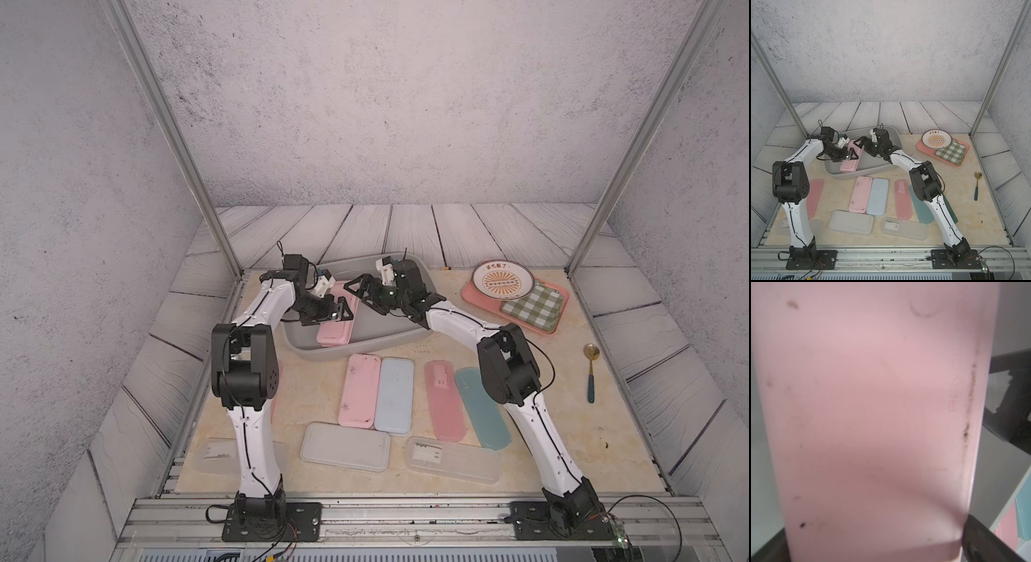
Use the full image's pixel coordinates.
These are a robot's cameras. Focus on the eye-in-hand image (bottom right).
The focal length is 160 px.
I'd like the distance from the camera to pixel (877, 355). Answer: It's 5.1 centimetres away.
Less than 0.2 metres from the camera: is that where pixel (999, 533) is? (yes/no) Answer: no
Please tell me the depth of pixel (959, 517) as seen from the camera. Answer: About 7.0 centimetres from the camera.
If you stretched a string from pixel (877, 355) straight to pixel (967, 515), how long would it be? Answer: It comes to 7.6 centimetres.
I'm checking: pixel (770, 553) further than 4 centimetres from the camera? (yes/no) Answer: yes
